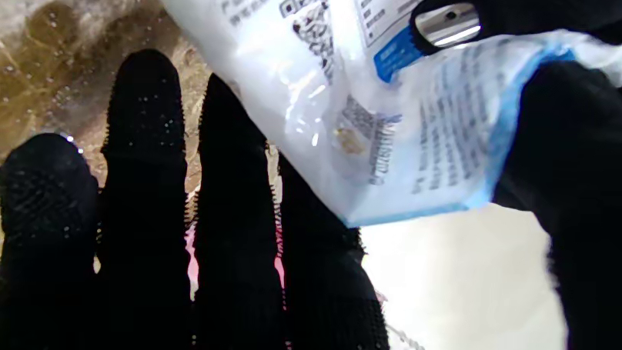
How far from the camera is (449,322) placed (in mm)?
679

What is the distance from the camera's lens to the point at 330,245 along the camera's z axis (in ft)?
0.337

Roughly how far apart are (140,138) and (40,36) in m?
0.036

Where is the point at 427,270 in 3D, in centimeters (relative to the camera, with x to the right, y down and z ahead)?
(17.8, 14.8, 71.8)

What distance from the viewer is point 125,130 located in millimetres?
90

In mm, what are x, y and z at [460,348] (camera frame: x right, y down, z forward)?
(207, 244, 662)

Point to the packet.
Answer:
(380, 56)

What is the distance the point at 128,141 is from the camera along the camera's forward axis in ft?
0.294

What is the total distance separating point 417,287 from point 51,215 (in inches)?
27.04

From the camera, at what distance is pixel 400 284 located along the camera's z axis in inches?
27.89

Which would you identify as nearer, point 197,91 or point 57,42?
point 57,42

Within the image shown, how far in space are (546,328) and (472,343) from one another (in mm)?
106

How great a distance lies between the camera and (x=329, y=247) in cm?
10.3

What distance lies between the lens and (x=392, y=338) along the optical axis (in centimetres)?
66.9

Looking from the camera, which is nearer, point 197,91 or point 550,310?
point 197,91

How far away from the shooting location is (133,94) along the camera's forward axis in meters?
0.093
